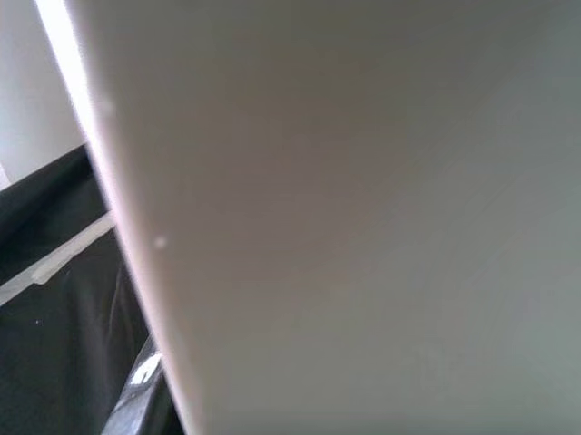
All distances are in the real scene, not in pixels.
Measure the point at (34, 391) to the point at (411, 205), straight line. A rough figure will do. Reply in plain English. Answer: Roughly 21 centimeters in a straight line.
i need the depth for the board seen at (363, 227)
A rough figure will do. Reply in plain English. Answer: Looks like 3 centimeters.
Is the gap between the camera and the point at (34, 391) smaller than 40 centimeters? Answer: yep
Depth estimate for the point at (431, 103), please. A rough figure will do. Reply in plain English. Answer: It's 3 centimeters away.
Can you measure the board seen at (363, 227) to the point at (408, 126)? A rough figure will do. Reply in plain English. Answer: Approximately 1 centimeter.
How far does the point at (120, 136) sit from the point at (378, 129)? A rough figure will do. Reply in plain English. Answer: ~2 centimeters
